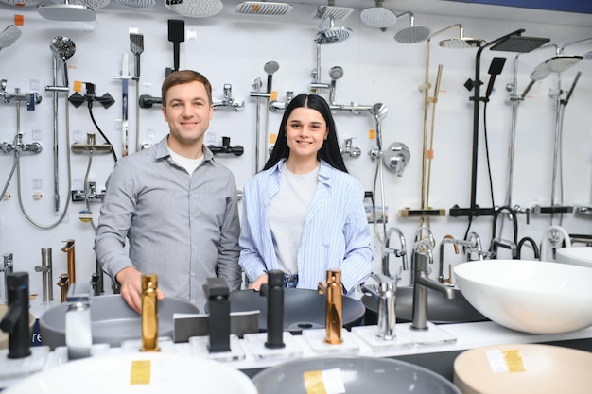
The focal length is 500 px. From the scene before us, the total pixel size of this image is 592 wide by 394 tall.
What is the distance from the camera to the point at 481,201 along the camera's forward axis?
13.3ft

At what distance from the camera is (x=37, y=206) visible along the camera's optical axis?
3279 millimetres

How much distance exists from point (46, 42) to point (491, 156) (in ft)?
10.9

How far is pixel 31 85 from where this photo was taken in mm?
3211

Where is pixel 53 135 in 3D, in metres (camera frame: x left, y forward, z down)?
(1.56, 3.24, -0.40)

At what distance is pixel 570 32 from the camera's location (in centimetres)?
421

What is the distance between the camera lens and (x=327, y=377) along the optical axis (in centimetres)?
115

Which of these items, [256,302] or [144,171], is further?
[144,171]

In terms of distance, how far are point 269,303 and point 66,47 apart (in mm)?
2615

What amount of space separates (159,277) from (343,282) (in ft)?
2.56

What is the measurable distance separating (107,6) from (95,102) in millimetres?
634

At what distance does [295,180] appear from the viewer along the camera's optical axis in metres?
2.19

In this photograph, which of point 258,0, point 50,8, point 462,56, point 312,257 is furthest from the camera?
point 462,56

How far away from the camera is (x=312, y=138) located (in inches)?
82.4

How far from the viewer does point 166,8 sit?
3377mm

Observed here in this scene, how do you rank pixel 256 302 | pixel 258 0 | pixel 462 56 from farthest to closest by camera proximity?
pixel 462 56
pixel 258 0
pixel 256 302

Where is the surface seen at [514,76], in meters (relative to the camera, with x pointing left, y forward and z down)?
(-1.74, 4.00, -0.96)

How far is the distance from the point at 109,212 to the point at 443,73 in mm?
2849

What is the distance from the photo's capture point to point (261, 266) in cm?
205

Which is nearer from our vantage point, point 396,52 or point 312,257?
point 312,257

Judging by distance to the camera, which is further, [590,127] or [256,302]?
[590,127]

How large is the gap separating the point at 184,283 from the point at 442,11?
9.37 feet

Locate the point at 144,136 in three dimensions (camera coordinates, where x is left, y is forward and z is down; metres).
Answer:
(1.02, 3.38, -0.41)
